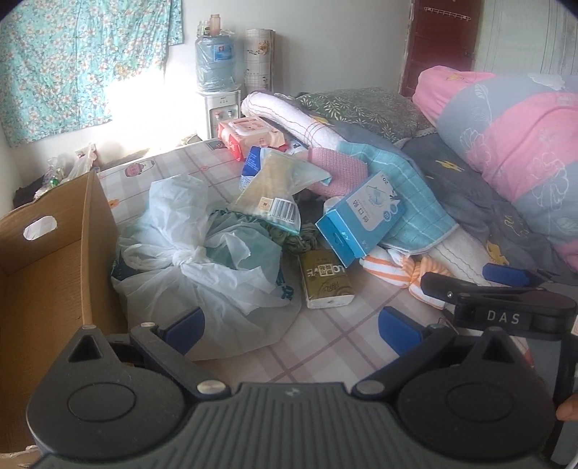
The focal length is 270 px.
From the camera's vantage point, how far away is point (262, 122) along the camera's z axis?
1.940 feet

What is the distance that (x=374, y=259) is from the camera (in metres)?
0.335

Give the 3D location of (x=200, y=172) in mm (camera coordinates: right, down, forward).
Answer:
(-191, -157, 527)

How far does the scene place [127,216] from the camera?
1.391ft

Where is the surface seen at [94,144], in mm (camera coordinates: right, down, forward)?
(-1364, -713, 1399)

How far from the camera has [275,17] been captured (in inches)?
56.52

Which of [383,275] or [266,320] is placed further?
[383,275]

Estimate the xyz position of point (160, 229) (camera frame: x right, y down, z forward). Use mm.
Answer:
(-130, -17, 244)

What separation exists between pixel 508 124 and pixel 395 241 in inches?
15.81

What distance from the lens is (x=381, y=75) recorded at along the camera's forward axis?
7.451 ft

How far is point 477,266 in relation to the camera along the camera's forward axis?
11.96 inches

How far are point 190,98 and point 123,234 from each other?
1755mm

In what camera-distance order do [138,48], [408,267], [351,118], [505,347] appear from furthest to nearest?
[138,48] → [351,118] → [408,267] → [505,347]

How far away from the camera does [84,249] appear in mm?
210

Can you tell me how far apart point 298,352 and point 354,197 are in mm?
195

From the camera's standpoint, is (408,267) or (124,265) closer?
(124,265)

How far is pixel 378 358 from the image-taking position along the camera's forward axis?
0.886 ft

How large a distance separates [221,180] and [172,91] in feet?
5.055

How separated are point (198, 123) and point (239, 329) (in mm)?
1828

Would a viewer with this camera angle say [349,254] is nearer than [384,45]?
Yes

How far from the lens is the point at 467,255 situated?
31.9cm

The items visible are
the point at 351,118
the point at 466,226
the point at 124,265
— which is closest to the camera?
the point at 124,265

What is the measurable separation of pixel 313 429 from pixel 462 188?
0.586m
